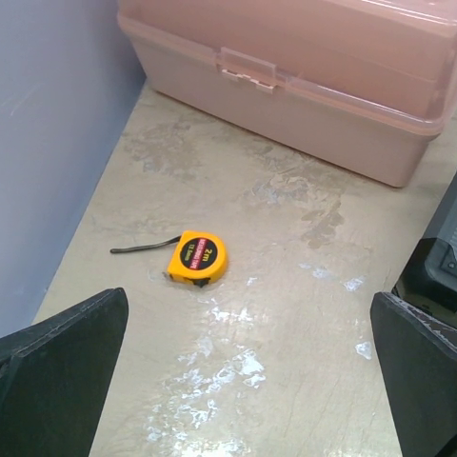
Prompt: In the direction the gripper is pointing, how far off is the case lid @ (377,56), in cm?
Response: approximately 28.5 centimetres

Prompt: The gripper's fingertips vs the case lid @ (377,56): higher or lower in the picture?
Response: lower

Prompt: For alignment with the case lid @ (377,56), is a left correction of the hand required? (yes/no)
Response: no

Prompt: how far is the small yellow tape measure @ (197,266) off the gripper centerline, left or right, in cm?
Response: 6.7 centimetres left

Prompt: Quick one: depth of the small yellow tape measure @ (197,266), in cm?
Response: approximately 42.5 centimetres

